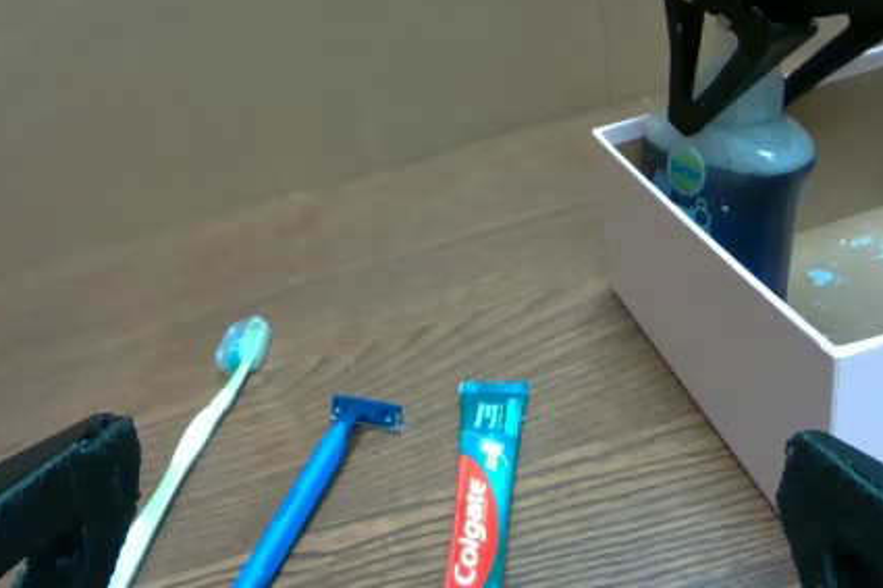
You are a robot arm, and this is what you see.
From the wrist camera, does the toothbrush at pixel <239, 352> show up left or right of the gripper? Left.
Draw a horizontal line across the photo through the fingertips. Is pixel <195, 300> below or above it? Above.
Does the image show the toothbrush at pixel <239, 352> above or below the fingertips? Above.
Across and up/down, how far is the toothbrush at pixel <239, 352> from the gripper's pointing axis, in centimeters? Left: 13.3 centimetres and down: 18.2 centimetres.
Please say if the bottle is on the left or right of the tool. Right.
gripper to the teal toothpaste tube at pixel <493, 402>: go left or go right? Right.
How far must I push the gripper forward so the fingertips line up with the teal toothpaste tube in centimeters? 18.7 centimetres.
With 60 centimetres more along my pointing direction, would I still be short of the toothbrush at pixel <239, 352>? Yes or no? No.
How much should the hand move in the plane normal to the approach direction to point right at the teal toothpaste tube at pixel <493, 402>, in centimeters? Right: 1.8 centimetres and down: 15.6 centimetres.
